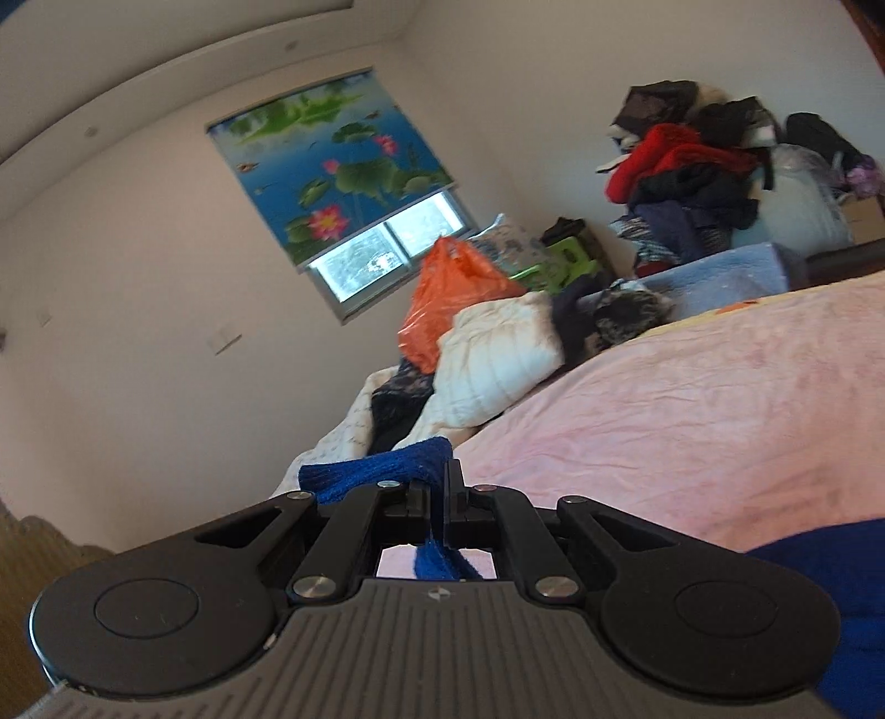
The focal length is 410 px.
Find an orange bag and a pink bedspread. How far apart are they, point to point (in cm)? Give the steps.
Orange bag: pixel (459, 278), depth ≈ 115.3 cm
Pink bedspread: pixel (739, 430), depth ≈ 36.5 cm
Offset across the image ≈ 42.7 cm
Depth offset = 115.3 - 36.5 = 78.8 cm
Total distance = √(offset across the image² + depth offset²) = √(42.7² + 78.8²) = 89.6 cm
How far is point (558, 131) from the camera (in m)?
2.180
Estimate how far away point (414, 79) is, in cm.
241.9
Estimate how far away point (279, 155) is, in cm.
201.7
